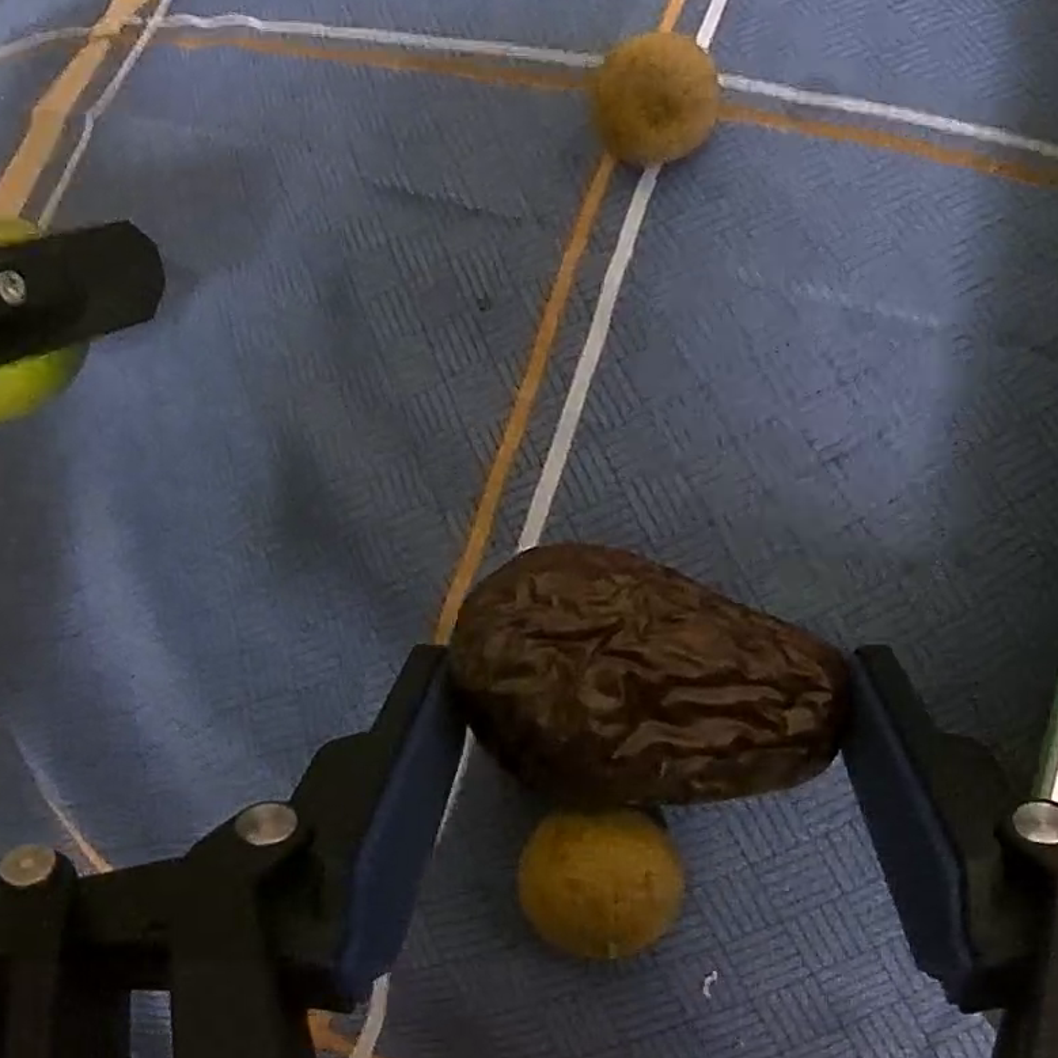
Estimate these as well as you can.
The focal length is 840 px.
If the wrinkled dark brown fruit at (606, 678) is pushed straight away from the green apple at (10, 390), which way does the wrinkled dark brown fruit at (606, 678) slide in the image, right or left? right
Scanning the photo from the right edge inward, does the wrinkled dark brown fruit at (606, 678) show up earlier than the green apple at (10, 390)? yes
